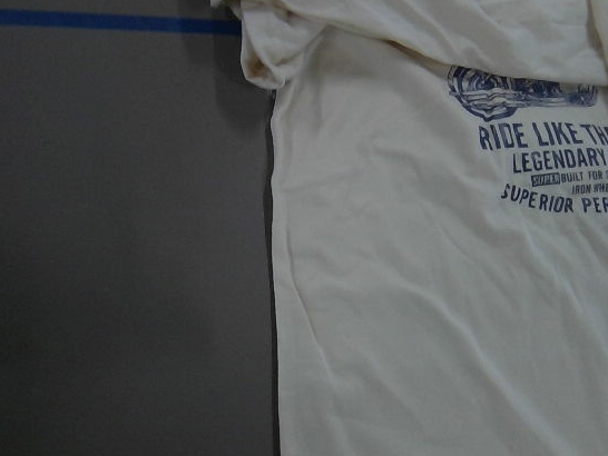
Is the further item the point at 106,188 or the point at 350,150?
the point at 350,150

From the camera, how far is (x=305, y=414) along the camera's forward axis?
0.905ft

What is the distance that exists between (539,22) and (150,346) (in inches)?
12.87

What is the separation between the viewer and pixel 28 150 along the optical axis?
10.86 inches

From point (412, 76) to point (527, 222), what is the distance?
0.12 metres

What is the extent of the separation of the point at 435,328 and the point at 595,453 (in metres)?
0.12

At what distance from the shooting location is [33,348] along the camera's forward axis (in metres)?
0.26

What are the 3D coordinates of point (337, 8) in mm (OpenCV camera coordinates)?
(20, -132, 311)

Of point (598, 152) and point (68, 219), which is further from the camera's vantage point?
point (598, 152)

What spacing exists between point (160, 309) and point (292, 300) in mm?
70

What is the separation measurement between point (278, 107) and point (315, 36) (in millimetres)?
48

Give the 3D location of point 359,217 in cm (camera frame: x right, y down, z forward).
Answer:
(3.2, -0.6, 30.4)

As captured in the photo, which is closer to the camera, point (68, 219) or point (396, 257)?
point (68, 219)

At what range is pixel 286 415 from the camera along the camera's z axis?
274 millimetres

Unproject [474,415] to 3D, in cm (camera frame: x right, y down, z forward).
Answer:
(9.5, 10.5, 29.3)

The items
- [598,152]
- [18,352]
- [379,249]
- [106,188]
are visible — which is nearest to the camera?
[18,352]

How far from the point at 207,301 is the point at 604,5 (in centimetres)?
34.5

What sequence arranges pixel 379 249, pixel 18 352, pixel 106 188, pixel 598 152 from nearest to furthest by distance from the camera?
pixel 18 352, pixel 106 188, pixel 379 249, pixel 598 152

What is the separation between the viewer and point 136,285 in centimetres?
27.3

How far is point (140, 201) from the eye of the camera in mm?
282

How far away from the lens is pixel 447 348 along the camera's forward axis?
29.7 centimetres

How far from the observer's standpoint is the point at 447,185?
0.32 metres

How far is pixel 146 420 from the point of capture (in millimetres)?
261
